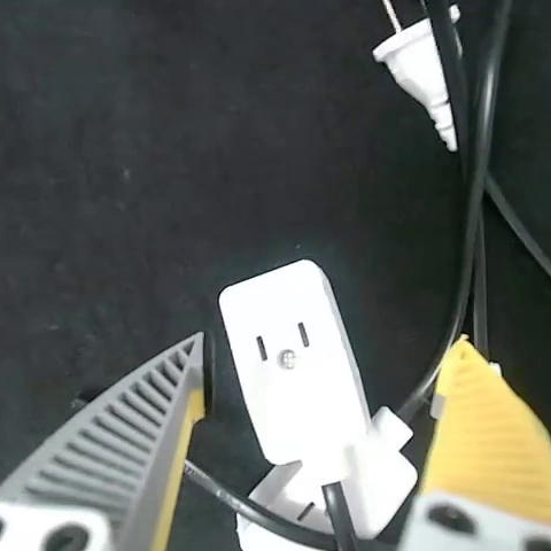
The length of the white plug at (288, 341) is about 5 cm.
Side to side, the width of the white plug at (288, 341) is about 3 cm.
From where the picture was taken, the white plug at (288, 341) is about 13 cm away.
